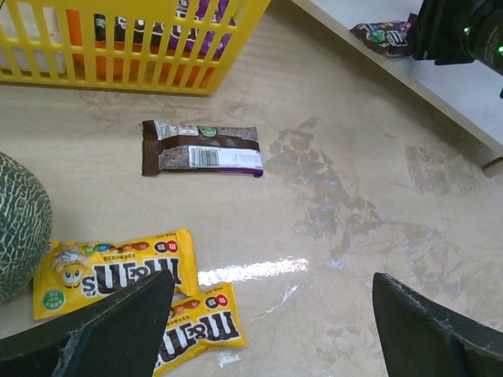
end effector to the green netted melon at (23, 213) axial ... 0.070m.
the green netted melon at (23, 213) horizontal offset from tool tip ... Left: 0.158m.
the yellow packet at (77, 273) horizontal offset from tool tip ... Left: 0.164m.
